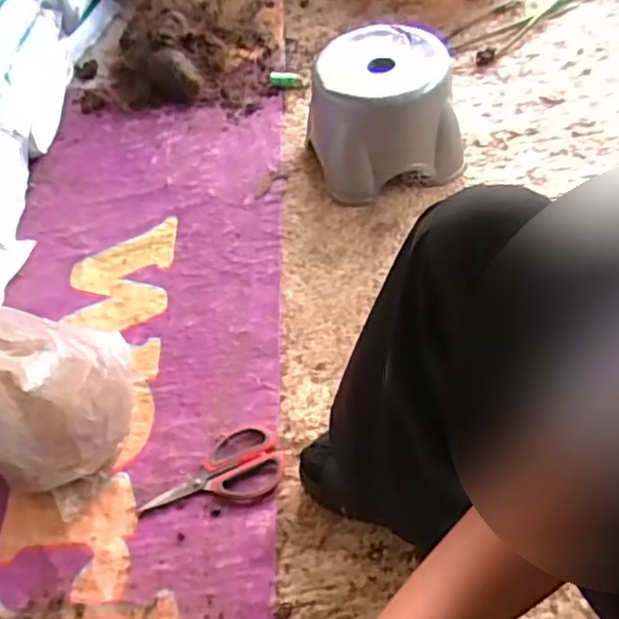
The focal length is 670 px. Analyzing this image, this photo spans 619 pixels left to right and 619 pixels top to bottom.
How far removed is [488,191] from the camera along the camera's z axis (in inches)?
17.52

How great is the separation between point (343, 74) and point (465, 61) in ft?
1.140

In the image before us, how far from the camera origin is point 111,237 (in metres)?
1.118

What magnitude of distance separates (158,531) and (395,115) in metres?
0.653

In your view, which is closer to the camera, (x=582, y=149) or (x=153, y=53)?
(x=582, y=149)

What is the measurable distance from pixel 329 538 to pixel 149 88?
36.45 inches

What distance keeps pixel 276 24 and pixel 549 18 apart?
0.547m

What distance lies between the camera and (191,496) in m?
0.821

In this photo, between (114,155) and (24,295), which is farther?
(114,155)

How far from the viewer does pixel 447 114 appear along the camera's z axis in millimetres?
1012

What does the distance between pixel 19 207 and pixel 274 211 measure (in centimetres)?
47.0

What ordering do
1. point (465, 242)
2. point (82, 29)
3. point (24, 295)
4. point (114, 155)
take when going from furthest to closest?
point (82, 29) > point (114, 155) > point (24, 295) > point (465, 242)

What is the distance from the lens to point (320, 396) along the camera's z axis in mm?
887

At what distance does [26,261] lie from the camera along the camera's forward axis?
1.116 m

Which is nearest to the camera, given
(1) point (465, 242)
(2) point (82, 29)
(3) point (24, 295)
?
(1) point (465, 242)

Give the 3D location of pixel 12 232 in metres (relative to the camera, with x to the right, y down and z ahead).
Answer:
(-0.486, -0.126, 1.104)

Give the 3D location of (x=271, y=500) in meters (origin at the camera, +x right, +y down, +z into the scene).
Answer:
(-0.046, 0.230, 0.805)

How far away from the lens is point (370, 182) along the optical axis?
103.5 cm

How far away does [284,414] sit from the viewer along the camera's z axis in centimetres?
87.7

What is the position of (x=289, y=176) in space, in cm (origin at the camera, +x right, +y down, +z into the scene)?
(-3.3, -22.3, 112.8)

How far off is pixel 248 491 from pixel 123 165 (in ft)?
2.233

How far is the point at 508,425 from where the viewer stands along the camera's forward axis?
49.6cm

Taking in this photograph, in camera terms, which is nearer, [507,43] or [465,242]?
[465,242]
